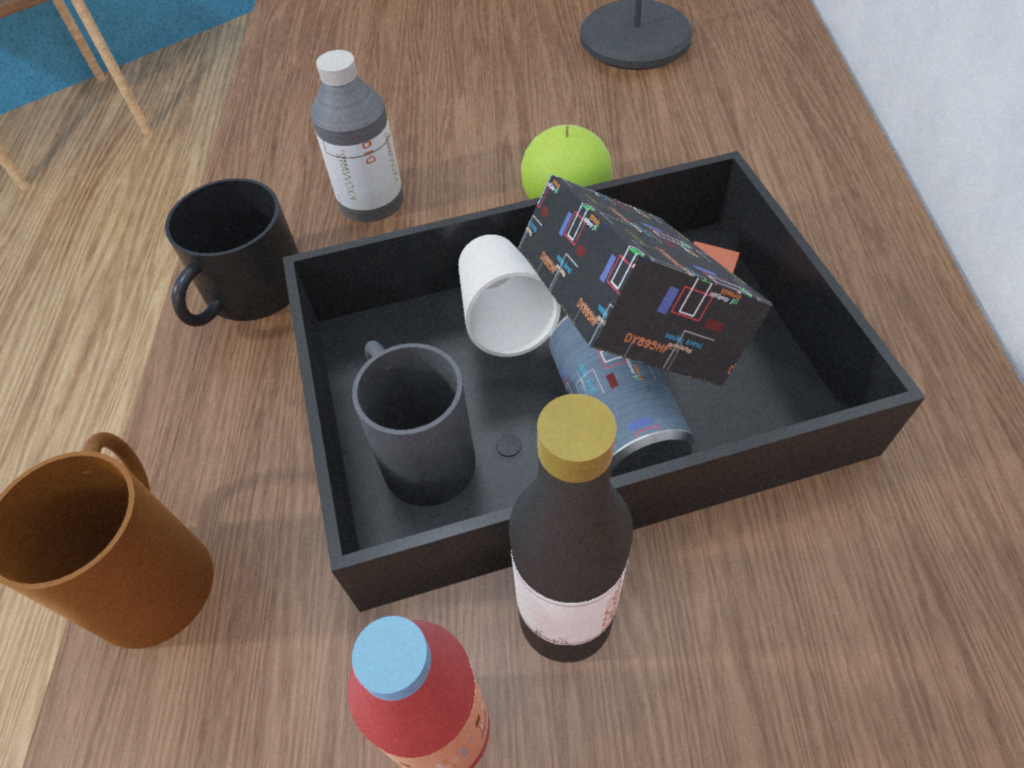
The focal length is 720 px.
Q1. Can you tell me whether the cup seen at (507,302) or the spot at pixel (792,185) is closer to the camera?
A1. The nearer one is the cup seen at (507,302).

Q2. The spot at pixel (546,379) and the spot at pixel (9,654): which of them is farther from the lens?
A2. the spot at pixel (9,654)

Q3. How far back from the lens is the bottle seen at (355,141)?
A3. Estimated at 0.607 m.

